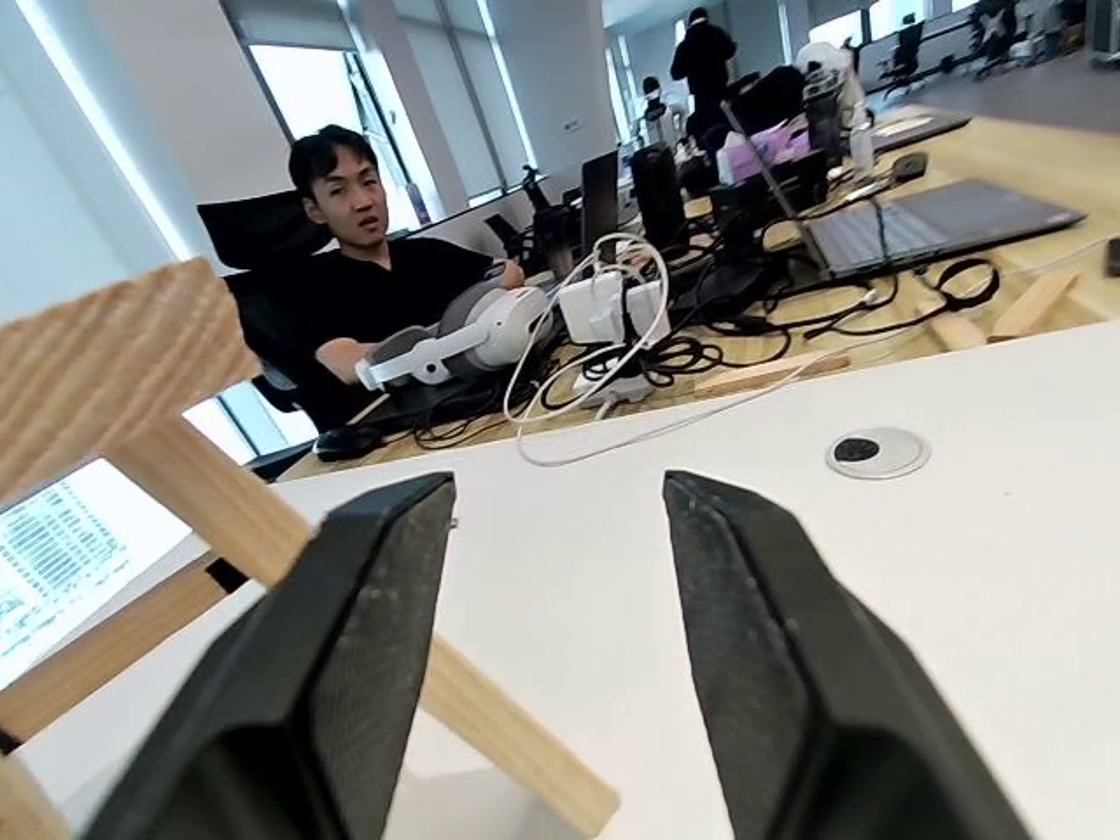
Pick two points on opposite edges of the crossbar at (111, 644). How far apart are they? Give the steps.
Real span ~ 1.4 cm
Edge pixels: (96, 624), (127, 666)
Apparent span = sqrt((127 - 96)**2 + (666 - 624)**2) = 52 px
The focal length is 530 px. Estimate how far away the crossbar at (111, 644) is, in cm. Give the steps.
Distance from the camera = focal length * real span / apparent span = 530 * 1.4 / 52 = 14.3 cm
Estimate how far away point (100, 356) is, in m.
0.10
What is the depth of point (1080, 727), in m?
0.17
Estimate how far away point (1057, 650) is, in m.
0.20
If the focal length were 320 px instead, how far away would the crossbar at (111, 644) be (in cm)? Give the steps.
Distance from the camera = focal length * real span / apparent span = 320 * 1.4 / 52 = 8.6 cm
